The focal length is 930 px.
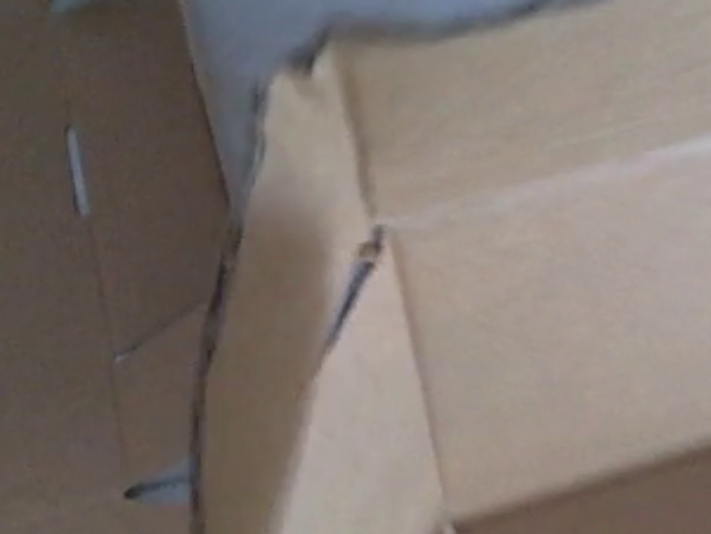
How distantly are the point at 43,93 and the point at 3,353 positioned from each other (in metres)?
0.105

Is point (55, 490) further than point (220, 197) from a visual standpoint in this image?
No

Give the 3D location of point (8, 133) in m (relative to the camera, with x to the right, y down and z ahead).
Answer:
(-0.132, -0.051, 0.362)

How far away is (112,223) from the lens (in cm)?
34.4

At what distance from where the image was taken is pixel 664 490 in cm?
29.4

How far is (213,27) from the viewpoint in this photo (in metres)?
0.377

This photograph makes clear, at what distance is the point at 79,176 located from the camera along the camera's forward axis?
1.158 ft

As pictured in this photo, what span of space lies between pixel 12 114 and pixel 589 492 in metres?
0.255

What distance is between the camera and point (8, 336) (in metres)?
0.330

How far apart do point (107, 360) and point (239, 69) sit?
124mm

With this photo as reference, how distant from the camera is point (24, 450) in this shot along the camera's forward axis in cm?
31.4

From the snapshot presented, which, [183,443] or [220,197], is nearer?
[183,443]

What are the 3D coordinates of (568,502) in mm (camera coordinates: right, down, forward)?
(69, 76, 295)

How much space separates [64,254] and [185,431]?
0.081 m

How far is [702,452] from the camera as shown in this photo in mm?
298

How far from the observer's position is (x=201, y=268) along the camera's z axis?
335mm

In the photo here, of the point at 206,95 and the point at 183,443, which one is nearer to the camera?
the point at 183,443

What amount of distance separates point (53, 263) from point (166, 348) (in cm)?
5.5

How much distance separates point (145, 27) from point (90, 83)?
0.106 ft

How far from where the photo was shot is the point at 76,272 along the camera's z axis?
337mm

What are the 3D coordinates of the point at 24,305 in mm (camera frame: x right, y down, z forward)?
(-116, 14, 334)
